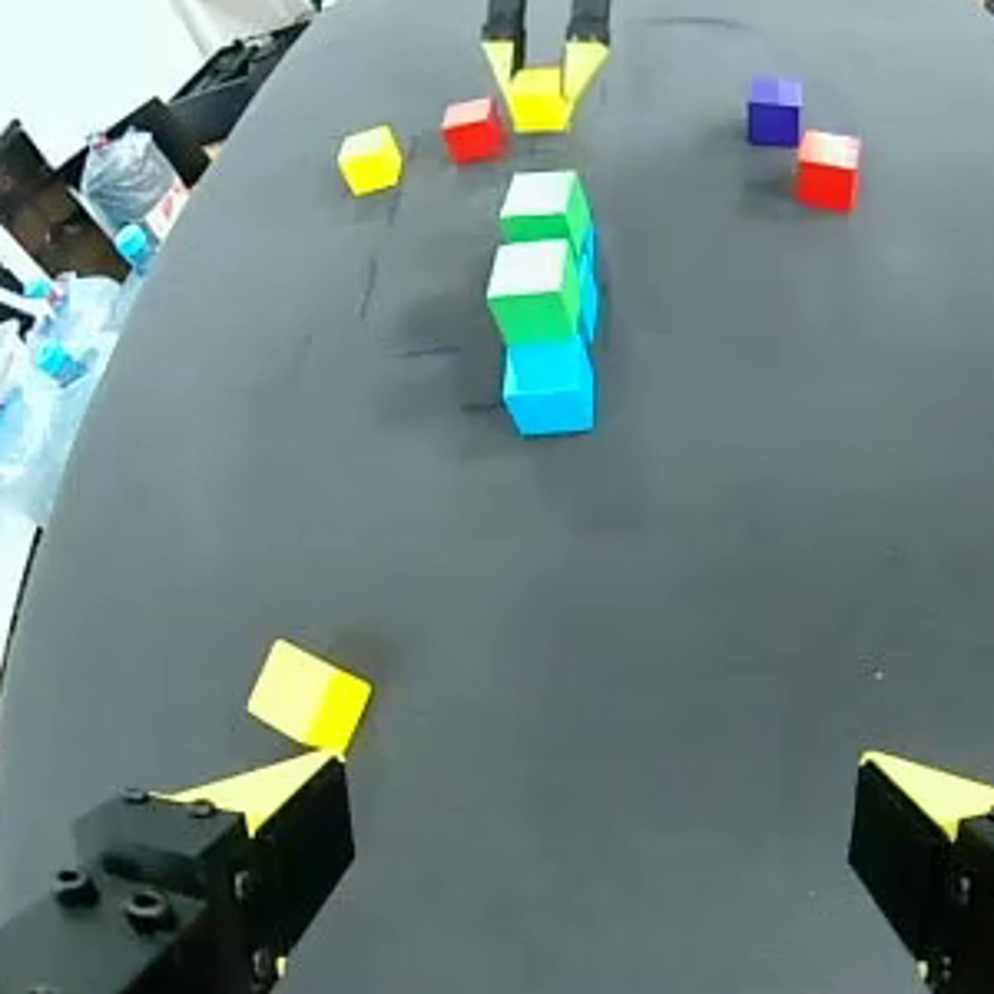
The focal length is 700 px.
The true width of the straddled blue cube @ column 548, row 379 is 3.5 cm.
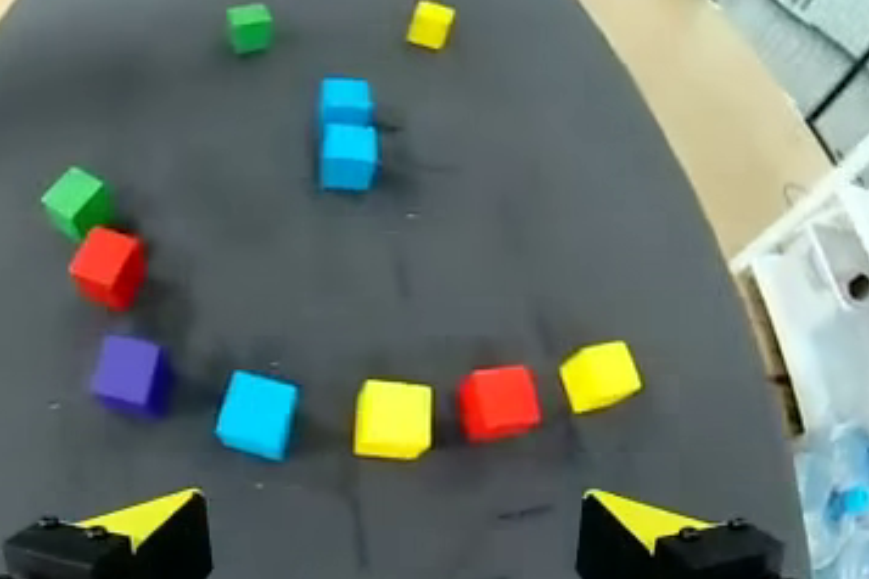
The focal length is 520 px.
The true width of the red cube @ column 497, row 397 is 4.0 cm.
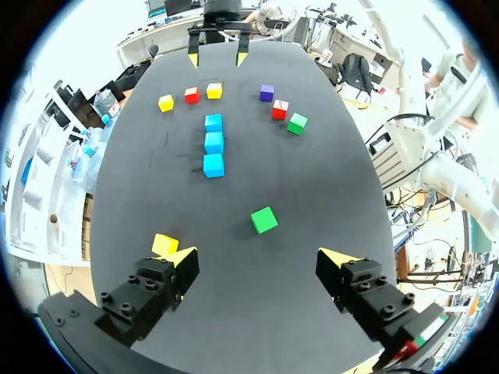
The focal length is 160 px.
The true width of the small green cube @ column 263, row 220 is 3.1 cm.
